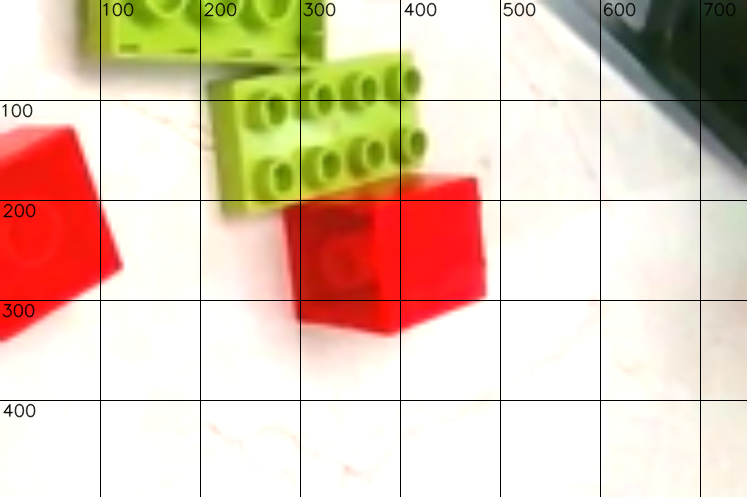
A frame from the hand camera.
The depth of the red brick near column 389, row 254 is 11.6 in.
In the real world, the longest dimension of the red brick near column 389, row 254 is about 1.9 in.
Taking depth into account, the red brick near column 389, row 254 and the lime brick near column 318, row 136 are 1.4 in apart.
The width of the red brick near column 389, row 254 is 1.4 in.
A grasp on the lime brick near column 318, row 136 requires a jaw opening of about 1.2 in.
